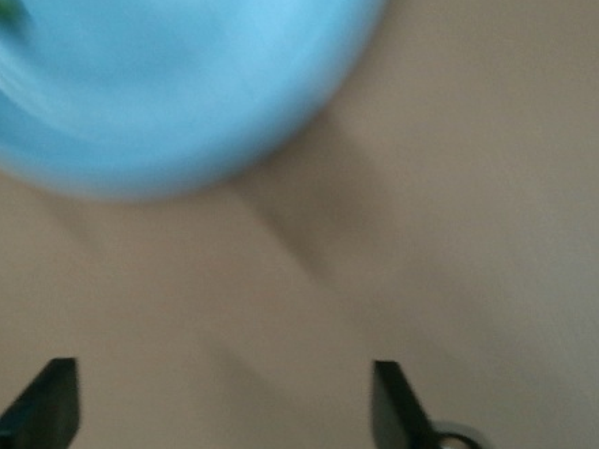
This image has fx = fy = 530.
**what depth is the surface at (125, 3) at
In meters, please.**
Depth: 0.186 meters.

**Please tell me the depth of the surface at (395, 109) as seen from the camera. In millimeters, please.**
190 millimeters from the camera.

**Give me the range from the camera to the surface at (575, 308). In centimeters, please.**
It's roughly 20.2 centimeters from the lens.

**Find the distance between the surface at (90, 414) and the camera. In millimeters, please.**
Its depth is about 244 millimeters.

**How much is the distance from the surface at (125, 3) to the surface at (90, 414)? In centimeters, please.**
Roughly 18.3 centimeters in a straight line.

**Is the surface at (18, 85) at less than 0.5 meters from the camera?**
Yes.

